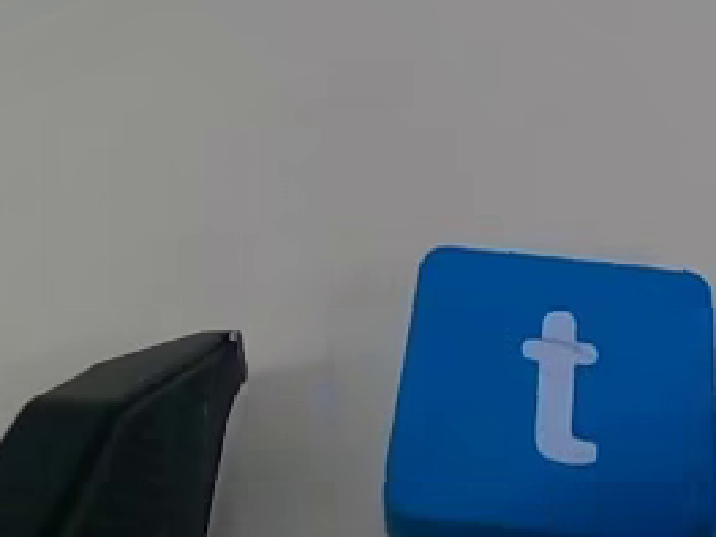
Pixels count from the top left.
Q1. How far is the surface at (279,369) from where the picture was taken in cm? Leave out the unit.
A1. 11.6

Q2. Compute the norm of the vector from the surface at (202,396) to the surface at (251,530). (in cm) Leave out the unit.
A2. 2.3

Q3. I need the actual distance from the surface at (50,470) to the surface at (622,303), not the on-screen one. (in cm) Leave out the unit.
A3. 5.8

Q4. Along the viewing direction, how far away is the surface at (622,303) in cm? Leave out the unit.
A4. 10.5

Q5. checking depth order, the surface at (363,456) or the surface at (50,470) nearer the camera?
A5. surface at (50,470)

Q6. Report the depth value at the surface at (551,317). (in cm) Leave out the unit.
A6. 10.5

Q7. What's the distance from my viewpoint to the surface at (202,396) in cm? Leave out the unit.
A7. 8.9

